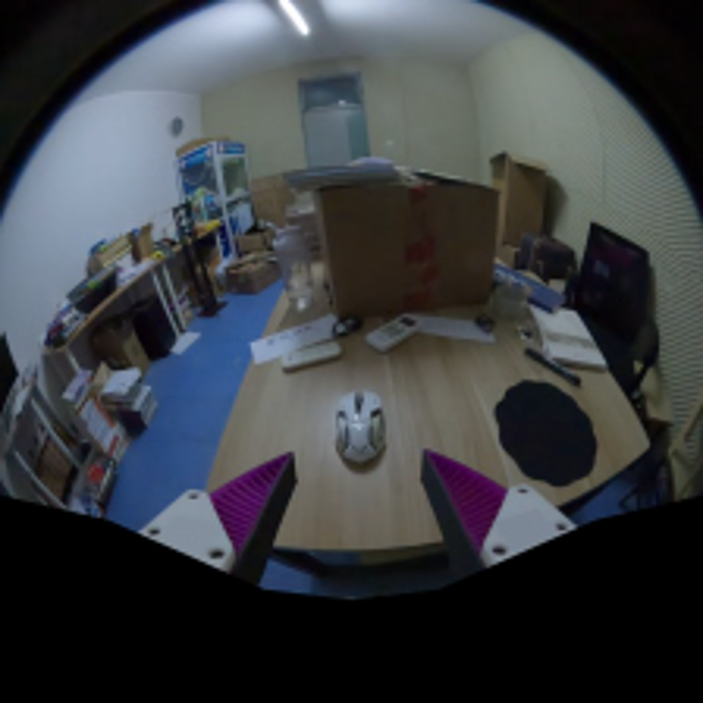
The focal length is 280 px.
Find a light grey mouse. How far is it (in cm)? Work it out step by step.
Pixel: (362, 425)
Endpoints: (337, 426), (384, 426)
Size in the image = 384 − 337 = 47 px
True size ≈ 6.4 cm
Distance from the camera = focal length × true size / size in the image = 280 × 6.4 / 47 = 38.1 cm
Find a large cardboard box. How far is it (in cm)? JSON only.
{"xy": [406, 243], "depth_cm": 55.2}
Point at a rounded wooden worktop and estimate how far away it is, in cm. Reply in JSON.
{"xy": [440, 403], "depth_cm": 42.5}
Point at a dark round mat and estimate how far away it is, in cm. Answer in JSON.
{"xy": [550, 428], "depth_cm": 34.3}
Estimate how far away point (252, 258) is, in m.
2.804
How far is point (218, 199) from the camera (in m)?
2.697
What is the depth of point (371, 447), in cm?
34.7
